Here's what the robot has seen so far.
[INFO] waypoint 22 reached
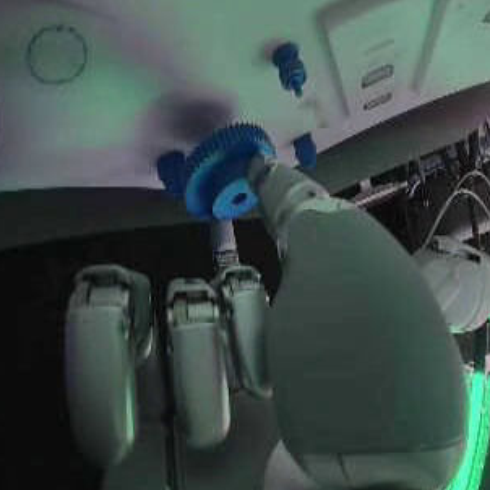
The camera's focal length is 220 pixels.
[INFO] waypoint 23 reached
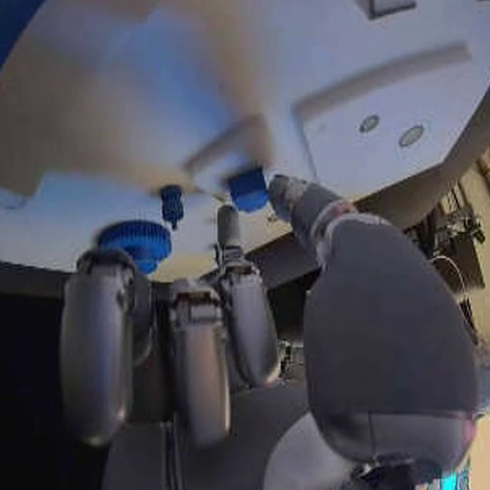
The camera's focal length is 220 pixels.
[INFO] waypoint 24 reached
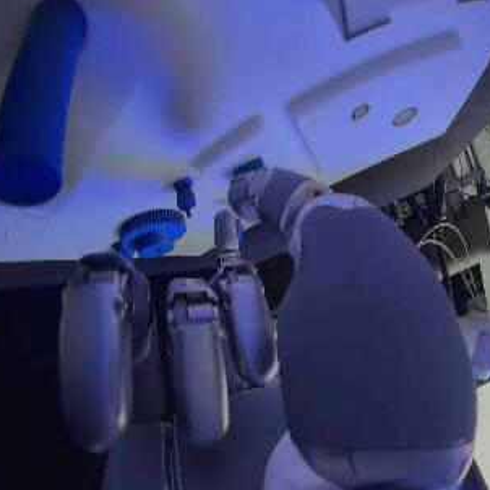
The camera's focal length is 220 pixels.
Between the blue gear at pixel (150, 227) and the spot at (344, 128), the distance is 0.163 m.
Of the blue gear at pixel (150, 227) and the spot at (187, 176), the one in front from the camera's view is the spot at (187, 176).
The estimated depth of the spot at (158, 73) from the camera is 0.079 m.
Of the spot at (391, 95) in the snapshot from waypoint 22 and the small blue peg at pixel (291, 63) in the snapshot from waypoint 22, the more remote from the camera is the spot at (391, 95) in the snapshot from waypoint 22.
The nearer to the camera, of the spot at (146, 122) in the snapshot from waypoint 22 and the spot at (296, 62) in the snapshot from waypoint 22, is the spot at (296, 62) in the snapshot from waypoint 22.
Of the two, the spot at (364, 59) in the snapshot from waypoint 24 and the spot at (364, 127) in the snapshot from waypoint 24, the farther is the spot at (364, 127) in the snapshot from waypoint 24.
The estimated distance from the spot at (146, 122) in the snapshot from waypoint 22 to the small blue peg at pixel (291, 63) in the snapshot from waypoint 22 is 0.081 m.
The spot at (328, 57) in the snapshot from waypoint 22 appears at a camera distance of 0.103 m.
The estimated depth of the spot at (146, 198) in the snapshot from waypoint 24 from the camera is 0.160 m.
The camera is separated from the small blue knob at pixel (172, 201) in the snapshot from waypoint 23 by 0.135 m.
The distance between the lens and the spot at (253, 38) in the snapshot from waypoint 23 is 0.072 m.
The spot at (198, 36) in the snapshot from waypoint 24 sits 0.070 m from the camera.
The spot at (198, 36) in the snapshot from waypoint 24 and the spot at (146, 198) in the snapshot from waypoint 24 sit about 0.111 m from each other.
